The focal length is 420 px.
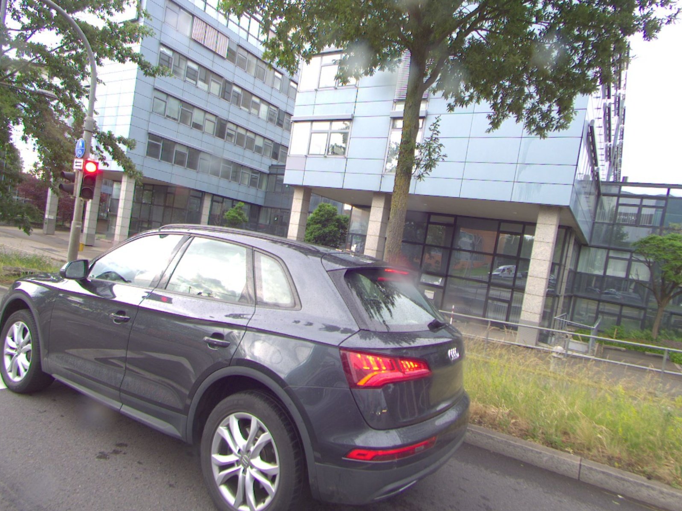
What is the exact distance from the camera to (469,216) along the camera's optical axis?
23.7m

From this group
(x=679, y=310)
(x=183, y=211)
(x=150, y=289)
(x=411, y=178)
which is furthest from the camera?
(x=183, y=211)

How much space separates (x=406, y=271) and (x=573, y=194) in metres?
14.8

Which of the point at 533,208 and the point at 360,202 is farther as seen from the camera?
the point at 360,202

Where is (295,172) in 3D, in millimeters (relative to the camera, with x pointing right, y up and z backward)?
(-2442, 4281, -22624)

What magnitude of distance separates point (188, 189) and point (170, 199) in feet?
18.6

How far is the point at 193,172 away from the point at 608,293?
109ft

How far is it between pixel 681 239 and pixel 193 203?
3895 cm

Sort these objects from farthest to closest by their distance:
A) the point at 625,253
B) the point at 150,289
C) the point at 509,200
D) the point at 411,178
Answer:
1. the point at 625,253
2. the point at 509,200
3. the point at 411,178
4. the point at 150,289

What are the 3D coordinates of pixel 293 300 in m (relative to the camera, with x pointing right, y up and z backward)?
(-0.28, -0.26, -2.44)

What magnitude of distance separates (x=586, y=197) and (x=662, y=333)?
26.1 feet

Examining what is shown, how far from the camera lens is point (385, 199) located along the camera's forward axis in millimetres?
20266

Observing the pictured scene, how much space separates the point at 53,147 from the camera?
12.6 m

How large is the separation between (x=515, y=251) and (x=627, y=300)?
8.17 m

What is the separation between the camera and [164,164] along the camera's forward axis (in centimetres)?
3442

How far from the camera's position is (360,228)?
29169 mm

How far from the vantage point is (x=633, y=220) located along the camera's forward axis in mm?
27294

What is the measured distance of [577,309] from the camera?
1123 inches

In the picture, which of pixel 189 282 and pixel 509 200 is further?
pixel 509 200

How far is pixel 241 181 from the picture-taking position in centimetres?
4167

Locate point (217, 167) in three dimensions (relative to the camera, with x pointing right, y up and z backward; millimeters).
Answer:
(-11420, 7800, -38940)

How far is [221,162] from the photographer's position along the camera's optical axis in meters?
39.2

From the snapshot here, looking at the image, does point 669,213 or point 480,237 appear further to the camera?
point 669,213
